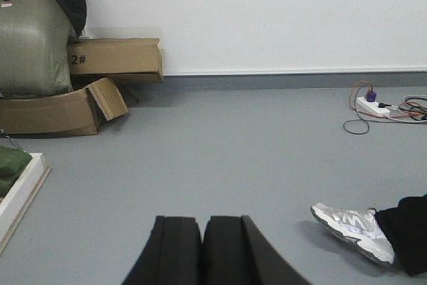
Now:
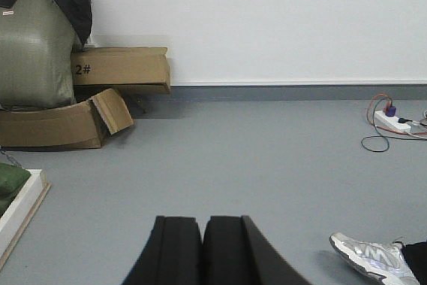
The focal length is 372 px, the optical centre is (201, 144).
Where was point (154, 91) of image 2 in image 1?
[147, 80]
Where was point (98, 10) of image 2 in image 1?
[92, 3]
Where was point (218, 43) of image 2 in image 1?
[208, 34]
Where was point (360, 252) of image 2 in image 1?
[338, 219]
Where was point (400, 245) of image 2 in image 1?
[373, 211]
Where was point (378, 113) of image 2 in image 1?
[360, 99]
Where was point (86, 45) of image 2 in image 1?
[81, 37]
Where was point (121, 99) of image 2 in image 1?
[115, 88]
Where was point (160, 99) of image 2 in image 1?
[153, 88]
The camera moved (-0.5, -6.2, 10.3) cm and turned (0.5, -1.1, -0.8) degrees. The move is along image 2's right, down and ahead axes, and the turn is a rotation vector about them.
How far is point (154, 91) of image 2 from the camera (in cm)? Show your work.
Match in image 1: (147, 80)
Lens distortion: small
Without the rotation = (147, 80) rotated by (-0.5, 1.1, 0.8) degrees = (155, 83)
Parallax in y = 83 − 91 = -8 px, too small to triangulate
Depth ≈ 202.7 cm
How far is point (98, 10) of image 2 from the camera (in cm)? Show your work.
Match in image 1: (92, 3)
Lens distortion: small
Without the rotation = (92, 3) rotated by (-0.5, 1.1, 0.8) degrees = (102, 6)
Parallax in x = 102 − 98 = 4 px, too small to triangulate
Depth ≈ 204.8 cm
